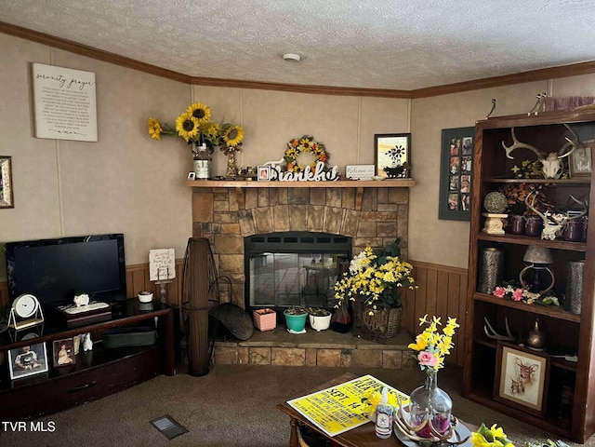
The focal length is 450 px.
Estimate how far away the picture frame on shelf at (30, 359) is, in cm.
285.9
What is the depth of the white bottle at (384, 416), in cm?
199.5
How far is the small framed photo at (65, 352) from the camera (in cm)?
304.3
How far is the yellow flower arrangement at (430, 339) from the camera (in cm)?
194.6
